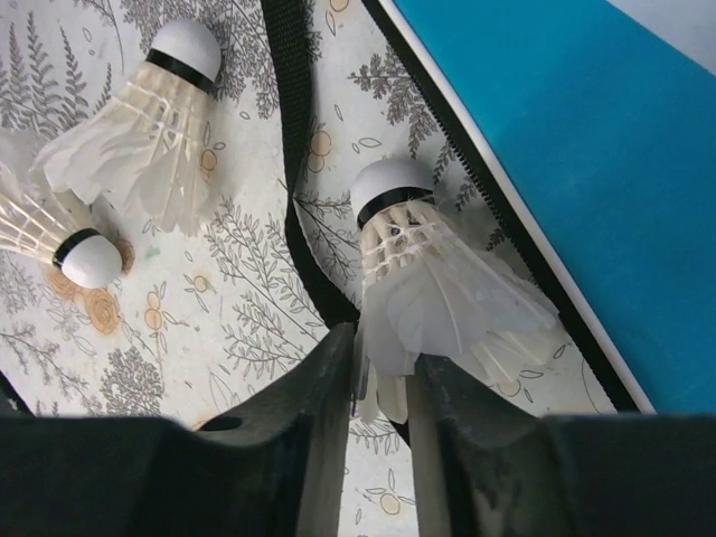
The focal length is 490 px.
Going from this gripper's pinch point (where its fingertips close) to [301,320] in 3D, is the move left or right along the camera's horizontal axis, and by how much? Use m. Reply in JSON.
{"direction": "left", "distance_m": 0.030}

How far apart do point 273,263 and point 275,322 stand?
2.6 cm

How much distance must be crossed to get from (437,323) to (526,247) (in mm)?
31

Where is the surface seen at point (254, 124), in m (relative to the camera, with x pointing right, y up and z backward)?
(-0.044, 0.061, -0.208)

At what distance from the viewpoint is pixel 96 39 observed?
0.250 meters

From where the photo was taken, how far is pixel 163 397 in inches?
10.28

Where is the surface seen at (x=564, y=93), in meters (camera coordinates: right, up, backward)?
(0.053, 0.045, -0.122)

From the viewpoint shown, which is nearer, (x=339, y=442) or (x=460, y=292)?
(x=339, y=442)

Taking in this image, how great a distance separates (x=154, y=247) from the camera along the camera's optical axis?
0.817 ft

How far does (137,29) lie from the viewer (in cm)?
23.5

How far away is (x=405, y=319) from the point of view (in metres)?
0.130

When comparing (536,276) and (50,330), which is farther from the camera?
(50,330)

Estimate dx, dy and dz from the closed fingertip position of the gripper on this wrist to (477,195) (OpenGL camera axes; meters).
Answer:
(0.035, 0.045, -0.016)

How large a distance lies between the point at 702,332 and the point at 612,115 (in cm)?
5.6

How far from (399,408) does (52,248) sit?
0.198 meters

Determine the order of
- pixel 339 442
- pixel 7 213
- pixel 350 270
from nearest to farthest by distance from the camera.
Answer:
pixel 339 442 < pixel 350 270 < pixel 7 213

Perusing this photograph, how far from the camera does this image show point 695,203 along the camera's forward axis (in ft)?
0.362

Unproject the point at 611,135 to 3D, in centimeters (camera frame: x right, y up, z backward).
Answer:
(6.3, 3.3, -11.8)

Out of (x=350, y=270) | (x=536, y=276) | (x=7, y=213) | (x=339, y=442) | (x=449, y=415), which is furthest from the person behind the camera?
(x=7, y=213)

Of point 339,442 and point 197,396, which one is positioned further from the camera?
point 197,396

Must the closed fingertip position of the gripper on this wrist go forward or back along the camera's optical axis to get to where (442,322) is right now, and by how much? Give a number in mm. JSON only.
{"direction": "back", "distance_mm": 20}

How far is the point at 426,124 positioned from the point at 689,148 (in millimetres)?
84

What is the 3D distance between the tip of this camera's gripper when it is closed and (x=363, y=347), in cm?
1.7

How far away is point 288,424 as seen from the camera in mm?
73

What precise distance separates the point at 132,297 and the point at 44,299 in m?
0.085

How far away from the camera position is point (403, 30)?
0.136 metres

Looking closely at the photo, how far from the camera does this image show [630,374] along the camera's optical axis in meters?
0.111
